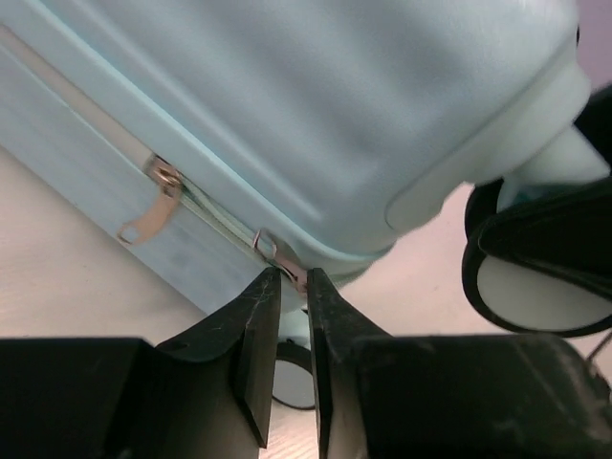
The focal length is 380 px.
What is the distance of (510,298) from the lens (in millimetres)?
138

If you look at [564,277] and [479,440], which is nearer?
[479,440]

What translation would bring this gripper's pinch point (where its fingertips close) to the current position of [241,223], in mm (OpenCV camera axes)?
(-21, -21, 3)

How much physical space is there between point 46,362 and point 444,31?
10.2 cm

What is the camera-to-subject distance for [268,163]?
0.433 feet

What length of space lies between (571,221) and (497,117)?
0.121ft

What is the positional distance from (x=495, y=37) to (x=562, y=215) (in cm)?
5.2

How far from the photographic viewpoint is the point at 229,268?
0.184 metres

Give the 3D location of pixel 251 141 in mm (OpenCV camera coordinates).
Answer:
(-20, -33, 130)

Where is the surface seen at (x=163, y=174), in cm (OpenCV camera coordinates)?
(-6.0, -2.5, 15.4)

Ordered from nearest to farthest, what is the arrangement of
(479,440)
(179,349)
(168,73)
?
1. (479,440)
2. (179,349)
3. (168,73)

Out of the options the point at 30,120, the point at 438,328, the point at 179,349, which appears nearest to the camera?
the point at 179,349

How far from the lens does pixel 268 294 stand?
0.116 metres

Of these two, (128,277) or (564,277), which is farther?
(128,277)

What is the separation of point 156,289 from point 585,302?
24.7cm

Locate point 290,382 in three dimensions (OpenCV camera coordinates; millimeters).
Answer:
(-13, 104, 263)

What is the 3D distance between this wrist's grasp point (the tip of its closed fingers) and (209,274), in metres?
0.068

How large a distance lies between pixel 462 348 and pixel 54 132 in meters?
0.211

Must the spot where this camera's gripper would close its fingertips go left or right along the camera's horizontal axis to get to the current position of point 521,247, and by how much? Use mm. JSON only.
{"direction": "right", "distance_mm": 72}

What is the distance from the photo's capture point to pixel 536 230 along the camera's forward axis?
109 millimetres

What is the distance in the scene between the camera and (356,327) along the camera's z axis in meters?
0.088

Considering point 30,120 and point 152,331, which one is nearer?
point 30,120

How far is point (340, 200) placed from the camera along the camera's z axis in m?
0.128

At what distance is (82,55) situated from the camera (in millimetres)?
137

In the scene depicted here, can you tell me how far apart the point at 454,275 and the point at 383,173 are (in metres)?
0.368

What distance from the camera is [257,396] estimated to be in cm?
8.5

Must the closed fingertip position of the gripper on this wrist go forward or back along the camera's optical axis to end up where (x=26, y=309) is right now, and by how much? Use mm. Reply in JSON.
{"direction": "forward", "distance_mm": 73}
